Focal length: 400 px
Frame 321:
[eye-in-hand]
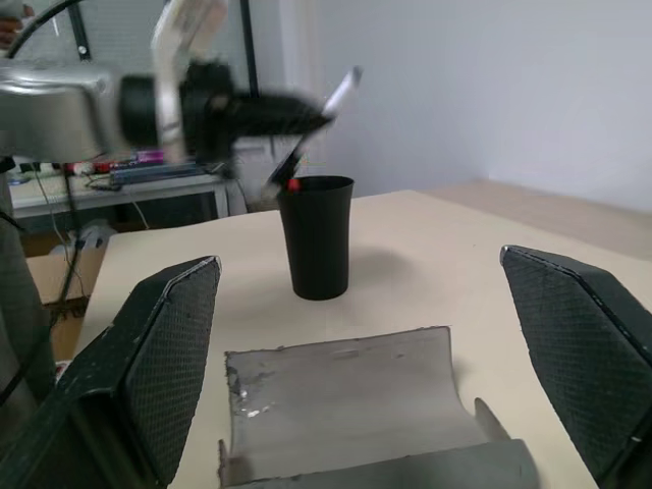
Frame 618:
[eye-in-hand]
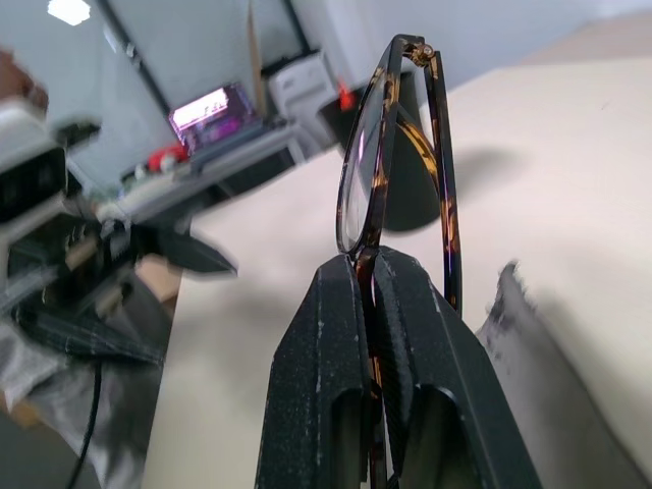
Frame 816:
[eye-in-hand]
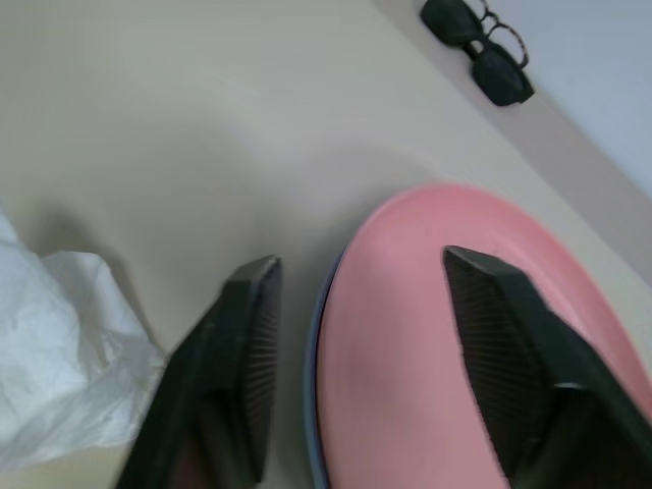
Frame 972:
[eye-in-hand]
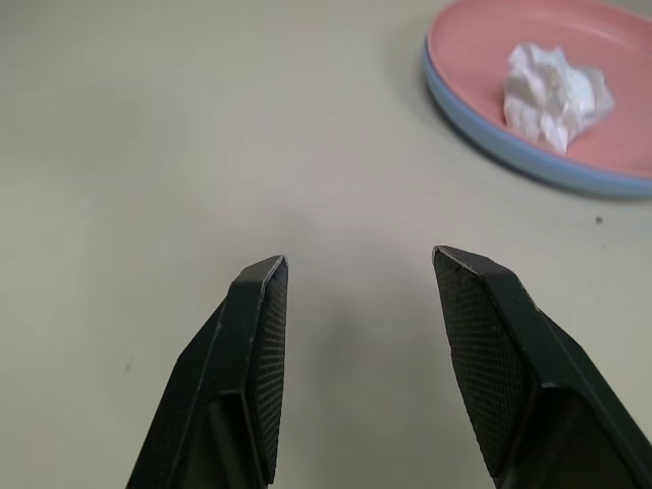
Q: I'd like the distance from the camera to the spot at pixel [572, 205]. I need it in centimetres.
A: around 21.2 cm
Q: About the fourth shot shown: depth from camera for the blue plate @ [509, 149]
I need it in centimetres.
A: around 20.5 cm
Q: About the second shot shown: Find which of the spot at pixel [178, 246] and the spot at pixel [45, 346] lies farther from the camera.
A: the spot at pixel [178, 246]
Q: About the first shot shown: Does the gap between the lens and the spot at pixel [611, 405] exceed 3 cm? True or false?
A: true
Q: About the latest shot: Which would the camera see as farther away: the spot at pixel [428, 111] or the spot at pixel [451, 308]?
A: the spot at pixel [428, 111]
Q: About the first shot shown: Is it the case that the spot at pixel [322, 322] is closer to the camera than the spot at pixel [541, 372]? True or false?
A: false
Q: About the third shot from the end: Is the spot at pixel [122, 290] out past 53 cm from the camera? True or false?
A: false
